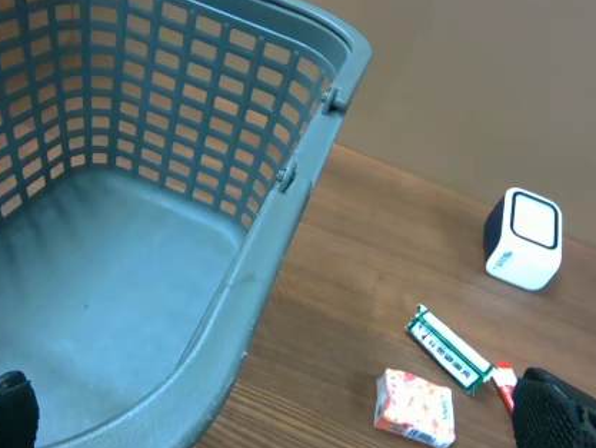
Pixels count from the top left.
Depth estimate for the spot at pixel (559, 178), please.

76.7 cm

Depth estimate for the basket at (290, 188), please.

19.9 cm

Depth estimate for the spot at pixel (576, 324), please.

64.5 cm

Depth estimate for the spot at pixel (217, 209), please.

55.5 cm

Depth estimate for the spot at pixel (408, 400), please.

44.0 cm

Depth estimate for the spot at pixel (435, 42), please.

69.1 cm

